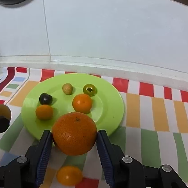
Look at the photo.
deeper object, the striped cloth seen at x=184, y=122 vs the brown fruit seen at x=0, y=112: striped cloth
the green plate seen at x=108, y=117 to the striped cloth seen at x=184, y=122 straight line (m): 0.196
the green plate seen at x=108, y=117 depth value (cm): 26.3
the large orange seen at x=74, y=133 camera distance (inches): 4.2
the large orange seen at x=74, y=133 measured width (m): 0.038
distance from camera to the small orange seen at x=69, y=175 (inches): 6.7
